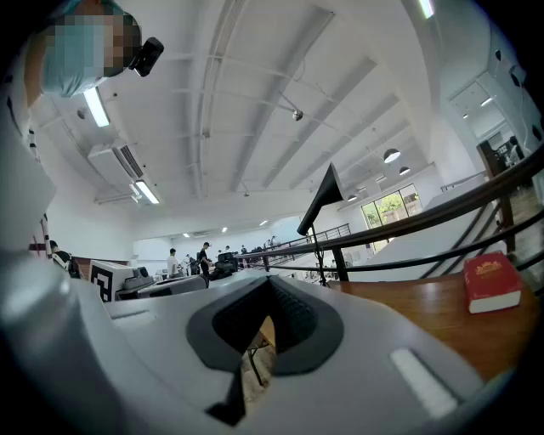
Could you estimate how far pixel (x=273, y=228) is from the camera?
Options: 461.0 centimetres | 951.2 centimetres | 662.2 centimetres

662.2 centimetres

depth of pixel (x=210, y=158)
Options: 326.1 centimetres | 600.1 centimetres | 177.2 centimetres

326.1 centimetres

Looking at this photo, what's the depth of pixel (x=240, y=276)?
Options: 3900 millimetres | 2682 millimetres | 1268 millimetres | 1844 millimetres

1844 millimetres

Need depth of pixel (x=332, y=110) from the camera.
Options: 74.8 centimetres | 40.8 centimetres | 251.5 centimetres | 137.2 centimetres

251.5 centimetres

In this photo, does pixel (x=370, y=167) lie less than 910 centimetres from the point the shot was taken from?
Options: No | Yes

Yes

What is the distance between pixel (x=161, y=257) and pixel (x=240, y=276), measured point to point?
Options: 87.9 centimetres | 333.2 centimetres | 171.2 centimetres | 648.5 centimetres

648.5 centimetres

